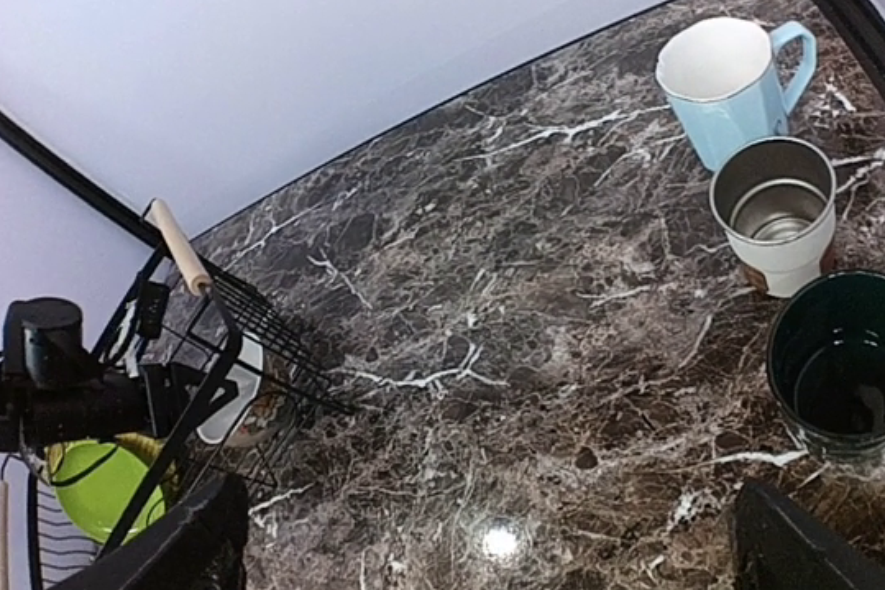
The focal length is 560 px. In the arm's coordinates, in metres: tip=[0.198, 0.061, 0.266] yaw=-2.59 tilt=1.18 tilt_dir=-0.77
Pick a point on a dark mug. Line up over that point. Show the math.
Dark mug: at (859, 354)
Spot straight below the gripper: (724, 557)
Gap right in the image: about 0.106 m
Gap up in the image: about 0.099 m
Image right, in the arm's axes = (cos(yaw), sin(yaw)) = (cos(-2.59), sin(-2.59)) = (-0.852, -0.524)
Image up, in the arm's axes = (-sin(yaw), cos(yaw)) = (0.524, -0.852)
Move = gap right * image right + gap up * image up = 0.106 * (-0.852, -0.524) + 0.099 * (0.524, -0.852) = (-0.038, -0.140) m
Target = tip + move = (0.198, 0.061) + (-0.038, -0.140) = (0.160, -0.079) m
Distance to move = sqrt((-0.038)^2 + (-0.140)^2) = 0.145 m
Lined up already (within 0.02 m)? 0.145 >= 0.02, so no
